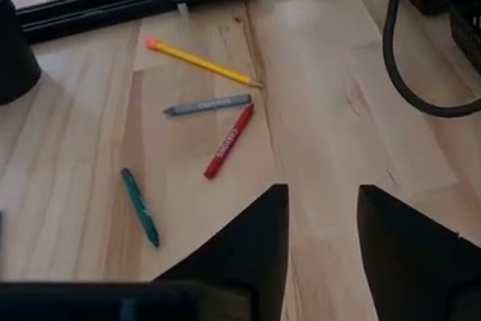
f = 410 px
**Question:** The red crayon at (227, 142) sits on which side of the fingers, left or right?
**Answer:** Left.

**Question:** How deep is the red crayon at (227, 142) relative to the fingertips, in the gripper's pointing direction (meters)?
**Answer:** About 0.244 meters.

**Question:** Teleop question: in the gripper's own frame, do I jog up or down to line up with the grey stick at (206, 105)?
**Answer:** Down.

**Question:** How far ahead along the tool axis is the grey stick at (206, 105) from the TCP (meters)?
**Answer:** About 0.293 meters.

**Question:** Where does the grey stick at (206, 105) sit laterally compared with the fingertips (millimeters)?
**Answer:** Left: 96 millimeters.

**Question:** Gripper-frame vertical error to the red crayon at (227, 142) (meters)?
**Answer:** Down: 0.074 meters.

